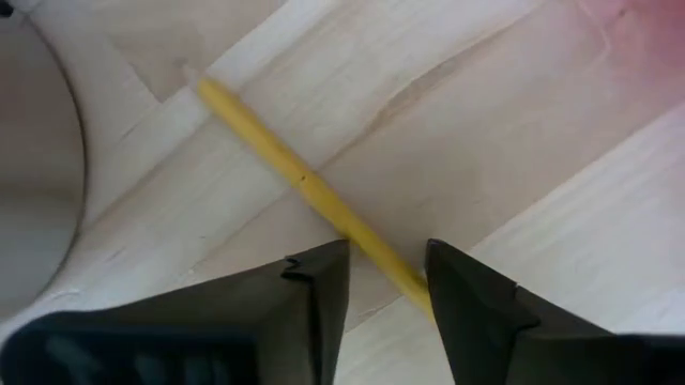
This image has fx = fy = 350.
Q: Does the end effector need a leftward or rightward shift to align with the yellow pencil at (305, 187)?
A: Left, judging by the image.
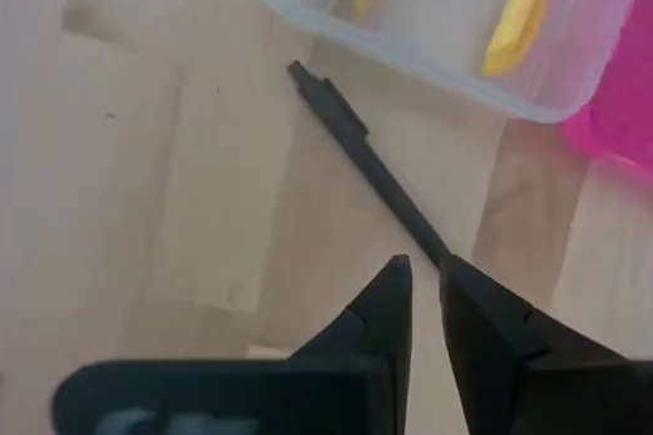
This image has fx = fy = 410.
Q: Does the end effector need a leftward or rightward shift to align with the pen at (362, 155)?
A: Left, judging by the image.
